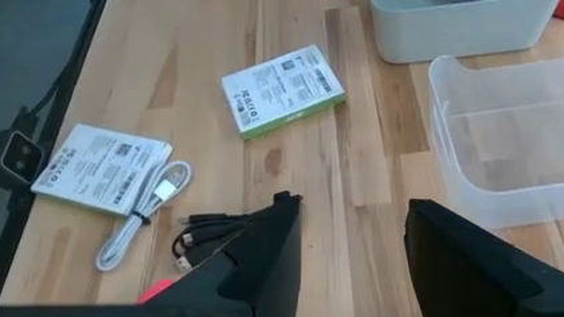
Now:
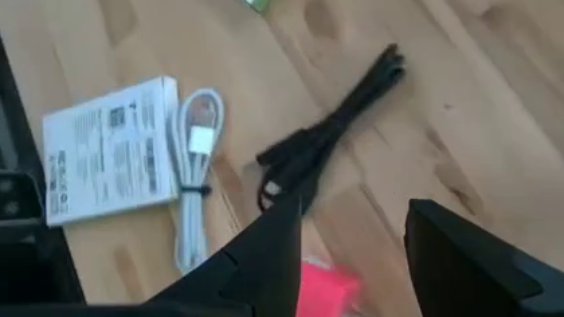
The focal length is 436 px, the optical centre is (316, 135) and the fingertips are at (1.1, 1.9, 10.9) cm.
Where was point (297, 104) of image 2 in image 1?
[232, 199]
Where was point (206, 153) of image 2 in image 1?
[162, 199]
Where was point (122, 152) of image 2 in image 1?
[112, 171]
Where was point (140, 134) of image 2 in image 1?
[130, 167]
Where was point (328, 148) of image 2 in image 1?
[234, 231]
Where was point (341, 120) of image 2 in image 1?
[247, 220]
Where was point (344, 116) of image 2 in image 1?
[252, 219]
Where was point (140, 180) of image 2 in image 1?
[111, 193]
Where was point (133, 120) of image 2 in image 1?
[132, 156]
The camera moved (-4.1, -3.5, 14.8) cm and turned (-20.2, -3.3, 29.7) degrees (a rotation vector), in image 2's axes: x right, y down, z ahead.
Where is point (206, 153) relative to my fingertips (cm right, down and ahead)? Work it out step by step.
Same point in image 1: (162, 199)
Lens distortion: small
With the camera's turn undone = (162, 199) rotated by (20.2, 3.3, -29.7) degrees = (203, 111)
Disparity in y = 111 - 153 = -42 px
Pixels from centre = 111 - 135 = -24 px
Depth = (focal length * move down - pixels from centre * move ahead) / disparity = (436 * (-3.5) - (-24) * 14.8) / (-42) = (-1526 - (-355.2)) / (-42) = -1170.8 / (-42) = 27.9 cm
Right of the camera = (x - centre x) * depth / focal length = (206 - 316) * 27.9 / 436 = -7.0 cm
Down from the camera = (y - centre y) * depth / focal length = (153 - 135) * 27.9 / 436 = 1.2 cm
From the fingertips = (right, down, depth) - fingertips = (-7.0, 1.2, 27.9) - (1.1, 1.9, 10.9) = (-8.1, -0.7, 17.0) cm
If I closed now, would that point be between the fingertips? no
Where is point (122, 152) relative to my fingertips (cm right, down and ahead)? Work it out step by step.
Same point in image 1: (112, 171)
Lens distortion: small
With the camera's turn undone = (112, 171) rotated by (20.2, 3.3, -29.7) degrees = (147, 112)
Disparity in y = 112 - 152 = -40 px
Pixels from centre = 112 - 135 = -23 px
Depth = (focal length * move down - pixels from centre * move ahead) / disparity = (436 * (-3.5) - (-23) * 14.8) / (-40) = (-1526 - (-340.4)) / (-40) = -1185.6 / (-40) = 29.6 cm
Right of the camera = (x - centre x) * depth / focal length = (122 - 316) * 29.6 / 436 = -13.2 cm
Down from the camera = (y - centre y) * depth / focal length = (152 - 135) * 29.6 / 436 = 1.2 cm
From the fingertips = (right, down, depth) - fingertips = (-13.2, 1.2, 29.6) - (1.1, 1.9, 10.9) = (-14.3, -0.7, 18.7) cm
If I closed now, would that point be between the fingertips? no
